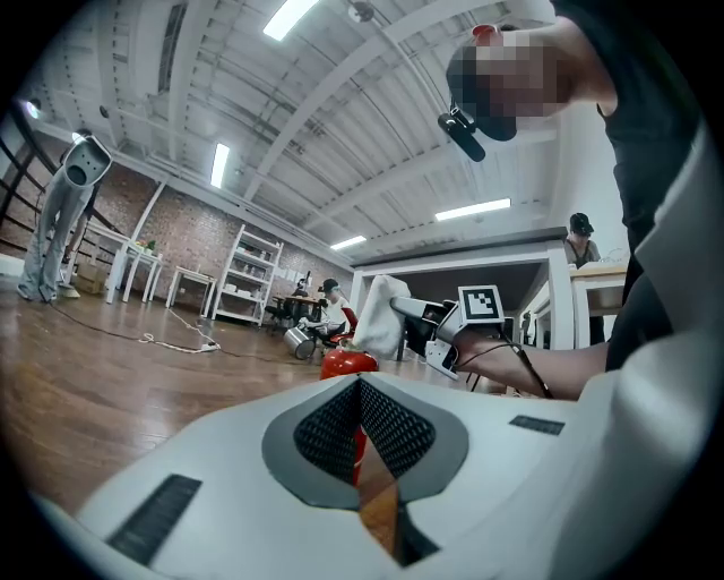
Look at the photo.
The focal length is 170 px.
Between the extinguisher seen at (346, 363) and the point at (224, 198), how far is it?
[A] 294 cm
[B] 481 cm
B
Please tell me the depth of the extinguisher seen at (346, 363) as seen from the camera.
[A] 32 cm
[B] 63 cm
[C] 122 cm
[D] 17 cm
A
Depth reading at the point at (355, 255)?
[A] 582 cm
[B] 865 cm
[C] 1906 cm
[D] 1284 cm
A
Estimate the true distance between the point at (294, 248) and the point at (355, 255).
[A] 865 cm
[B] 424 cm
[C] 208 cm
C
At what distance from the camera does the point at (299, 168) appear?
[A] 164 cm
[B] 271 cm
B
